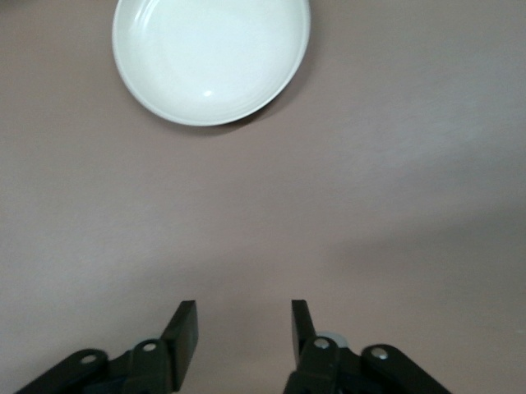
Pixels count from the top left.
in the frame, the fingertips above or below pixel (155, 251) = below
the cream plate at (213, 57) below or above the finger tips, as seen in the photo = above
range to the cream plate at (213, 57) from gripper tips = 11 inches
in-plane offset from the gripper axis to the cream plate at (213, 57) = left 2 inches / up 7 inches
